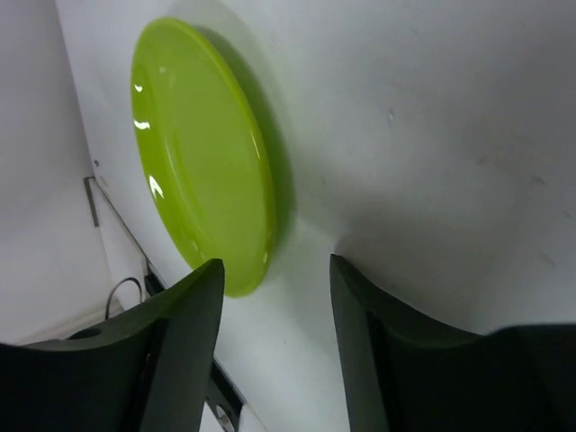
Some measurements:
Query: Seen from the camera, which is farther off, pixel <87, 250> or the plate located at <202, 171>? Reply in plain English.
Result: I'd go with pixel <87, 250>.
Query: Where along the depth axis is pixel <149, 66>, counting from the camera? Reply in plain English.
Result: Looks like 0.199 m.
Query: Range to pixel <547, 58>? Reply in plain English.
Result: 0.073 m from the camera.
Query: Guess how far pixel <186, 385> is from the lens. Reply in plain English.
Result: About 0.092 m from the camera.
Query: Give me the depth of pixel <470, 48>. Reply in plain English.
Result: 0.084 m or so.
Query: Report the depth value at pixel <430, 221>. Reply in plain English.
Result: Its depth is about 0.107 m.
